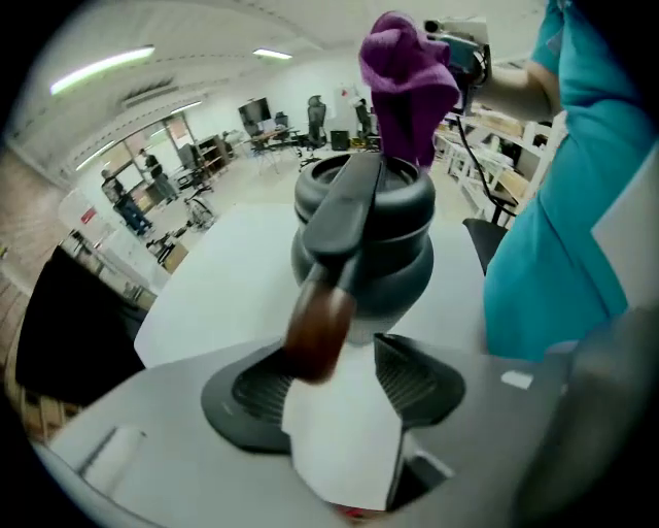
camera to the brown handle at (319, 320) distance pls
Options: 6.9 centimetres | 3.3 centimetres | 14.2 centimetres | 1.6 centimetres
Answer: 6.9 centimetres
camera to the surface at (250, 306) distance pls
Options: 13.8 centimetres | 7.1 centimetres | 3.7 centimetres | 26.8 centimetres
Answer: 26.8 centimetres
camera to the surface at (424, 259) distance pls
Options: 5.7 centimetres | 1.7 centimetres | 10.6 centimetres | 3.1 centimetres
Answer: 10.6 centimetres
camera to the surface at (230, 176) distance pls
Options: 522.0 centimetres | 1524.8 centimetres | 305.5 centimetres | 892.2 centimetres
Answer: 305.5 centimetres
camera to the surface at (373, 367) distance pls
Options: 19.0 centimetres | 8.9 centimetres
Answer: 19.0 centimetres
